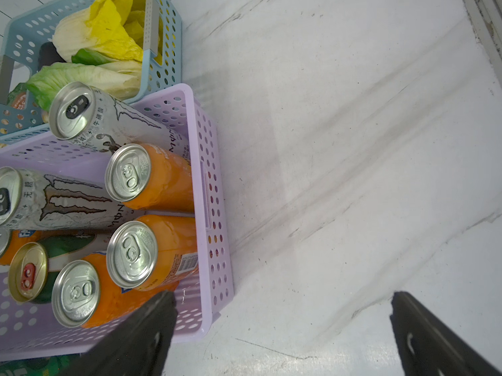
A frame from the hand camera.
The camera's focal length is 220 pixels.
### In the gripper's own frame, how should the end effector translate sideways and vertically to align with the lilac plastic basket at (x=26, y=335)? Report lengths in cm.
36.1 centimetres left / 23.6 centimetres down

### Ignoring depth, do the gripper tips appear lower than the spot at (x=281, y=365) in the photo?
no

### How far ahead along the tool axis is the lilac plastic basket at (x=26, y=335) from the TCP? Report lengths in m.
about 0.121 metres

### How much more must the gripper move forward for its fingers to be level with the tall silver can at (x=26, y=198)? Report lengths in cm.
about 11.0 centimetres

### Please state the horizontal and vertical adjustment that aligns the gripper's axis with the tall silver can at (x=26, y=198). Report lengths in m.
0.238 metres left / 0.021 metres down

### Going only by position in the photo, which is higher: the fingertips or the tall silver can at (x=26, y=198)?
the tall silver can at (x=26, y=198)

